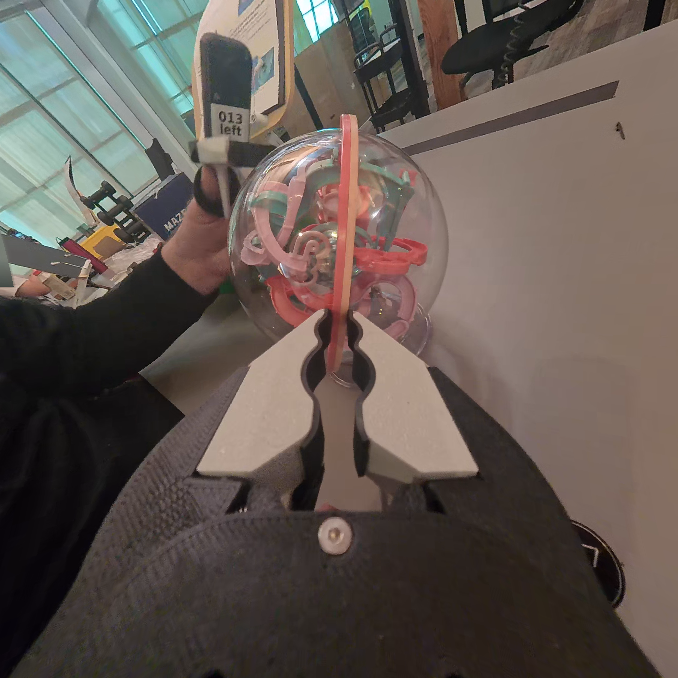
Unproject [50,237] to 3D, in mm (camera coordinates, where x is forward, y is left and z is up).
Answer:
(4015, 4075, 1433)

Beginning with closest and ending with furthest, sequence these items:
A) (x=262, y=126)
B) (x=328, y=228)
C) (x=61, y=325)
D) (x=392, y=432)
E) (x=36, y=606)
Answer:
(x=392, y=432) < (x=328, y=228) < (x=36, y=606) < (x=61, y=325) < (x=262, y=126)

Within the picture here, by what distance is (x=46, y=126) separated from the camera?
12.592 feet

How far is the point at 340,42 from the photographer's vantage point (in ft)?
10.487

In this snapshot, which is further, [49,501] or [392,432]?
[49,501]

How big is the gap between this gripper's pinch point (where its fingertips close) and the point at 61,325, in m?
0.400

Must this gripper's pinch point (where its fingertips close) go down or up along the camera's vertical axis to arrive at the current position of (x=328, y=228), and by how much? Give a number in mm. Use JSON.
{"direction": "up", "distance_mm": 40}

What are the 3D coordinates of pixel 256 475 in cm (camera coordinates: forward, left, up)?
(6.3, 1.8, -3.0)

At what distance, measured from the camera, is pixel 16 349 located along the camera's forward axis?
12.42 inches

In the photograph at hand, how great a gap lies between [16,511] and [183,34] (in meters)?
7.254

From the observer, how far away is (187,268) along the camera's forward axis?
35.5cm

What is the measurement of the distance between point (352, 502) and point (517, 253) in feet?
0.838

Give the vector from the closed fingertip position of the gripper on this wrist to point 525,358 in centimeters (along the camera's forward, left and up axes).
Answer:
(4.8, -13.1, -2.8)

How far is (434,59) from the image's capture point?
7.164ft

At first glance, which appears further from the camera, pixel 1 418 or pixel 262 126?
pixel 262 126

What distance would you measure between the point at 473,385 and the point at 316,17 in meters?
4.981

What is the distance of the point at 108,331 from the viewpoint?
372 mm

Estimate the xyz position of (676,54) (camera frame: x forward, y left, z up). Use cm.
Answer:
(33.8, -40.0, 33.8)

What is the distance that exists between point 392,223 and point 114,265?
1.329 meters

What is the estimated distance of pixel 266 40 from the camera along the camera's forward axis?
47.9 cm

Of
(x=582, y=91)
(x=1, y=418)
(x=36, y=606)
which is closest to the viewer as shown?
(x=36, y=606)

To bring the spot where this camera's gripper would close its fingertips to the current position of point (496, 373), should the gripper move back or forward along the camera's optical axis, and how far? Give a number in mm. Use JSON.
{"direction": "forward", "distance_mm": 51}

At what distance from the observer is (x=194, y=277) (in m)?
0.362

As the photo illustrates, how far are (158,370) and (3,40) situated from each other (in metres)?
6.099

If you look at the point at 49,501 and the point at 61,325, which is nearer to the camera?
the point at 49,501

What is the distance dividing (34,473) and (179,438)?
29.0 cm

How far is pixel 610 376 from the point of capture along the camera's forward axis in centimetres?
17.0
